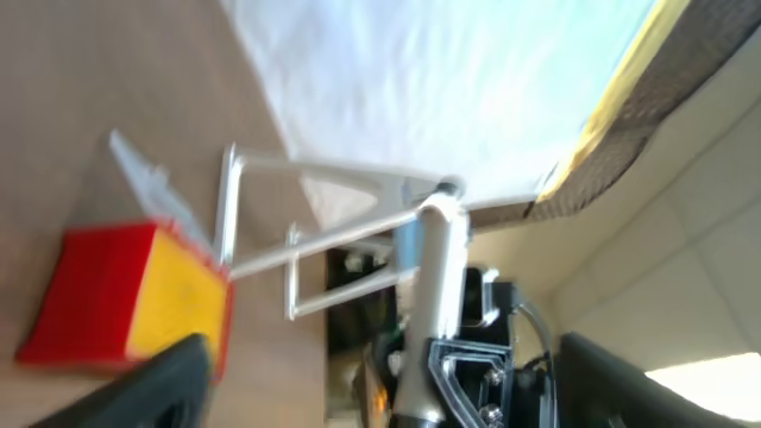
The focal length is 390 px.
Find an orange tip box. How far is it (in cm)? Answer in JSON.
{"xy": [140, 291], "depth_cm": 21.9}
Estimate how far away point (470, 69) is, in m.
0.693
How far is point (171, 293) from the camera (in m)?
0.247
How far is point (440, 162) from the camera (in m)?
0.927
